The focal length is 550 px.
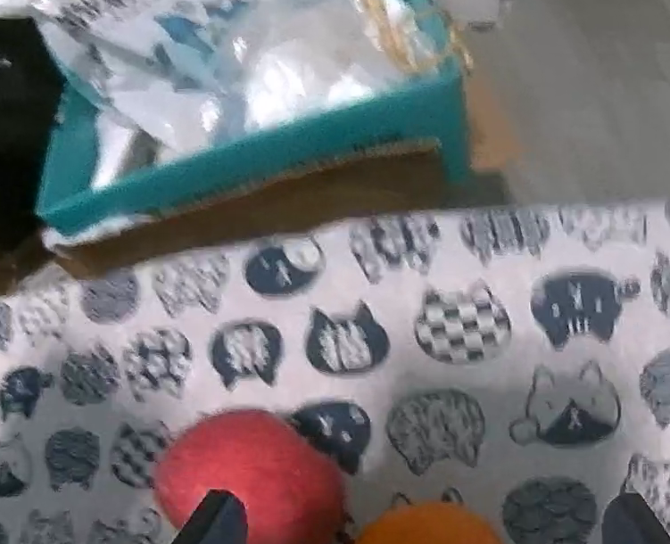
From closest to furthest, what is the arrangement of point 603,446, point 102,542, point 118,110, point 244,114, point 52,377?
point 603,446, point 102,542, point 52,377, point 244,114, point 118,110

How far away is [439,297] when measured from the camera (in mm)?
240

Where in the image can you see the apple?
[252, 493]

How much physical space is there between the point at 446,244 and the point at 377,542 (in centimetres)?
13.5

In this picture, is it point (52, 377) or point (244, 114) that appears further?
point (244, 114)

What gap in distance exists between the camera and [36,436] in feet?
0.905

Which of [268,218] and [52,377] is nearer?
[52,377]

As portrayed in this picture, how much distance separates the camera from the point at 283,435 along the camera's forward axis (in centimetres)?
19.3

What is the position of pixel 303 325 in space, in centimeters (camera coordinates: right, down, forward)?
(-1.5, 2.5, 25.9)

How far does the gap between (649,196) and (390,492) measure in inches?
26.50

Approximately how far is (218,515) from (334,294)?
0.522 feet

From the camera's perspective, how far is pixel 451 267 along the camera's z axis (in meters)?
0.242

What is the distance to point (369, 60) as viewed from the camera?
40.3cm

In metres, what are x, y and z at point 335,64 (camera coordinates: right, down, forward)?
(-0.004, -0.163, 0.413)

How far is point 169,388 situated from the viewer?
27.1cm

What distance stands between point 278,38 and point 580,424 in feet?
1.141

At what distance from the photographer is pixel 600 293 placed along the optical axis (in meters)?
0.220

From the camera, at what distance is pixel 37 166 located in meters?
0.649
